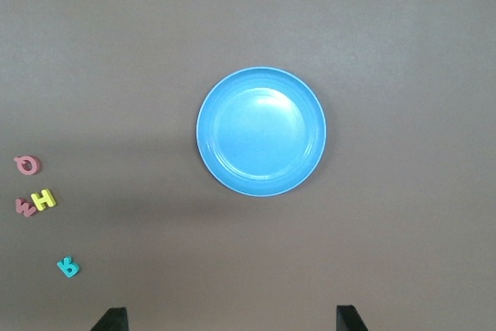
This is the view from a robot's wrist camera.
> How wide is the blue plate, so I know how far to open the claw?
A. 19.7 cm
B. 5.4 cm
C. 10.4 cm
A
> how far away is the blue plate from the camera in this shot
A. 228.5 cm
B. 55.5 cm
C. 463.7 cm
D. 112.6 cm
B
